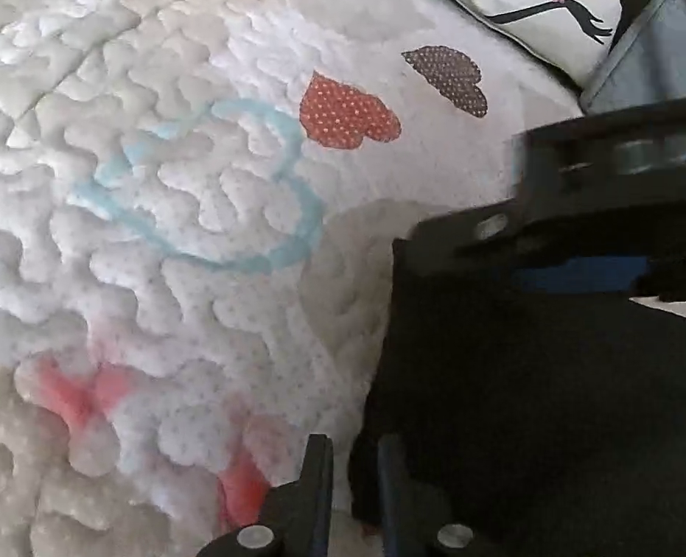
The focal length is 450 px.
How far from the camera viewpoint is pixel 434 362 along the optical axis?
160 millimetres

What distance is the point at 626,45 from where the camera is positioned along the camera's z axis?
34.0cm

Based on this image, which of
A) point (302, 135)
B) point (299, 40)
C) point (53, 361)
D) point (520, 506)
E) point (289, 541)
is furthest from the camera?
point (299, 40)

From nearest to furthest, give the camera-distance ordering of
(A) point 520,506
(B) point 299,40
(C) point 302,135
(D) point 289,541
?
(D) point 289,541, (A) point 520,506, (C) point 302,135, (B) point 299,40

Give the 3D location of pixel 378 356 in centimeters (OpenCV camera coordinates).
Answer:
(1.3, 2.8, 16.0)

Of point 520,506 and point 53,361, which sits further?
point 520,506

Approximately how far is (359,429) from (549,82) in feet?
1.271

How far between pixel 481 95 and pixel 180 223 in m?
0.247

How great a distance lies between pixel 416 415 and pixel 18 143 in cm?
17.7

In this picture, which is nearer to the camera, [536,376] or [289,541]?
[289,541]

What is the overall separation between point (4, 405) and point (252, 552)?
0.081 m

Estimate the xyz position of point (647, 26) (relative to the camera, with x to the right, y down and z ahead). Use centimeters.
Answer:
(29.4, -26.0, 32.4)

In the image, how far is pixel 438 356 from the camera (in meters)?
0.162

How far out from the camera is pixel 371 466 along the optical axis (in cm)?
13.2

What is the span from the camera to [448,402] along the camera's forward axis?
152 mm

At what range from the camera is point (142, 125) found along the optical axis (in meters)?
0.164

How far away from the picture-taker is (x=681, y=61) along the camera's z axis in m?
0.331

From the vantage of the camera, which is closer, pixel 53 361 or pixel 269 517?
pixel 269 517

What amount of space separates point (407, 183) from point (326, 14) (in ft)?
0.481

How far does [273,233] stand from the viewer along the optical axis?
0.547ft

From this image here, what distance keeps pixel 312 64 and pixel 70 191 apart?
0.497ft

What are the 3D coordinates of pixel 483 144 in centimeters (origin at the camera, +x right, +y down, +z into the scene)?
(8.8, -8.7, 27.1)

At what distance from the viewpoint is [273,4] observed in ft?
0.815
